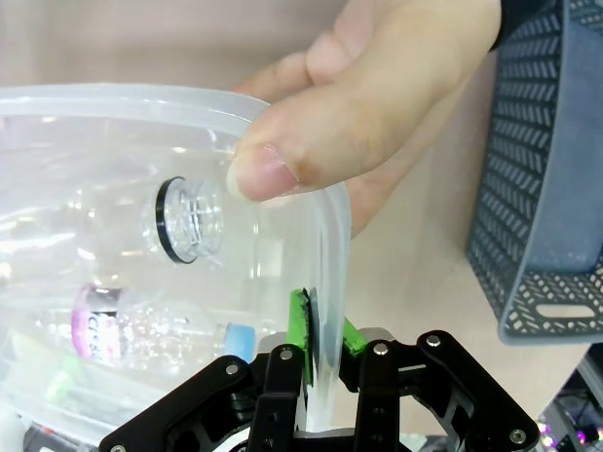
the spot at (45, 19)/the spot at (593, 366) farther from lens: the spot at (593, 366)
the spot at (477, 245) z-depth: 31.0cm
farther item, the spot at (447, 284) vs the spot at (525, 298): the spot at (447, 284)
the spot at (556, 73) vs the spot at (518, 211) closest: the spot at (556, 73)
spatial distance the spot at (447, 284) to the spot at (525, 298): 8.9cm
the spot at (477, 245) ↔ the spot at (518, 211) distance: 8.2cm
the spot at (45, 19) / the spot at (556, 73) distance: 48.9cm
